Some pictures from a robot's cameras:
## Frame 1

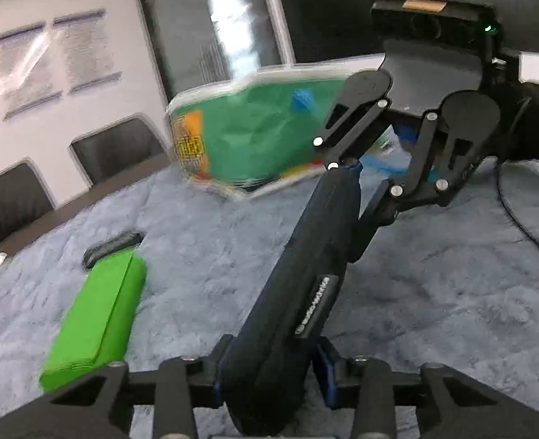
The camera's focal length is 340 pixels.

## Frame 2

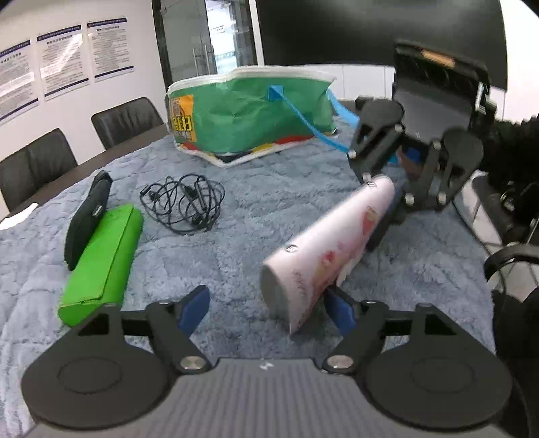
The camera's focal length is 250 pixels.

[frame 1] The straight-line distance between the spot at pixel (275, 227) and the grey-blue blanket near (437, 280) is 16.3 centimeters.
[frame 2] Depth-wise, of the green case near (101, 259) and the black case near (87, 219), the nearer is the green case.
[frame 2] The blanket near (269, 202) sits 26.0 centimeters from the camera.
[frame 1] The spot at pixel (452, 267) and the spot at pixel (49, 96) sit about 323.9 centimeters from each other.
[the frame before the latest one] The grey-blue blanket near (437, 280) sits 19.6 centimeters from the camera.
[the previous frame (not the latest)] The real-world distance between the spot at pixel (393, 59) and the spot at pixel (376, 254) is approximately 14.1 centimeters.
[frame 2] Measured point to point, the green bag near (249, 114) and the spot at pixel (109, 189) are 21.3 centimeters apart.
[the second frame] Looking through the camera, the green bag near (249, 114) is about 32.8 centimeters away.
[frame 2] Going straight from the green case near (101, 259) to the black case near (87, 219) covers 6.4 centimeters.
